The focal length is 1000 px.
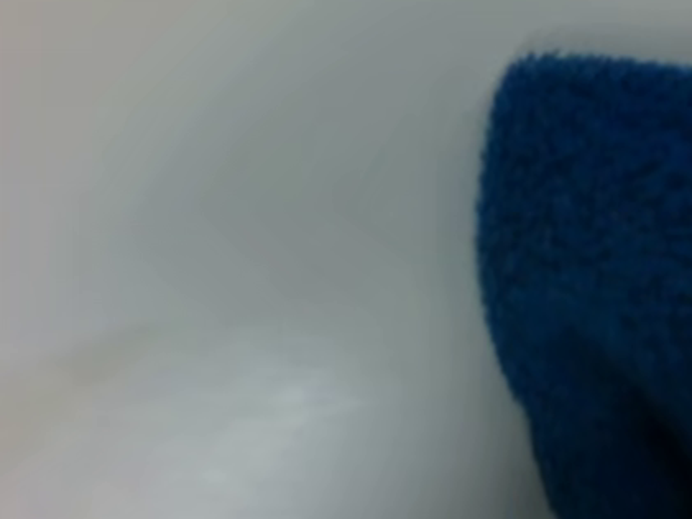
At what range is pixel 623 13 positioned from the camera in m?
0.14

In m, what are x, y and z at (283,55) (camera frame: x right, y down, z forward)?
(-0.008, -0.027, 0.132)

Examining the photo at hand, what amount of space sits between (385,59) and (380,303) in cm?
3.2

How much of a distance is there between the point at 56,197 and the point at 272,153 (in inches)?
1.09

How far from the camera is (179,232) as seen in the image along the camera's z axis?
131 millimetres

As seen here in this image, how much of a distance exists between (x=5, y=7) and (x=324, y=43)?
0.04 m

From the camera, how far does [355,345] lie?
12.7 cm

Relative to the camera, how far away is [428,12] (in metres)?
0.13

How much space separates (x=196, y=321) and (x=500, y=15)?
0.187ft

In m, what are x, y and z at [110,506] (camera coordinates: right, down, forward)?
(-0.030, 0.032, 0.130)

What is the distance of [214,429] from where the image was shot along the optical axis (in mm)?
131

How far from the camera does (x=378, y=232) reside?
0.13 metres

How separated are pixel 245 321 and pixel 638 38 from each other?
0.07 metres

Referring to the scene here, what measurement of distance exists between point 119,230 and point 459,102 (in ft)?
0.15

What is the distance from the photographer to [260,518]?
131mm

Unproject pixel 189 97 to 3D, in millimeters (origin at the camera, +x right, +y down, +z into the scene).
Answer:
(-20, -21, 131)

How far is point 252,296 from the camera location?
132 mm

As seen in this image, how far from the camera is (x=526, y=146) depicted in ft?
0.43
